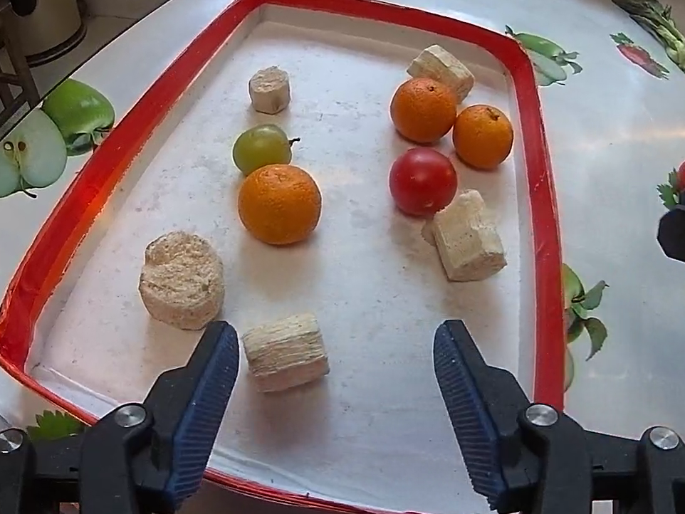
Input: If this shot were printed on clear film and looked at from the back, would the red tomato at [424, 179] appear on the right or left of the green grape at [260, 147]?
Output: left
Input: If you tore the picture into two strips with a vertical tear separating the red tomato at [424, 179] from the green grape at [260, 147], which strip would the red tomato at [424, 179] be on, the right or left strip?
Output: right
Input: If the camera pans left, will the red-rimmed tray at [542, 205] drift toward the middle of the frame?
Output: no
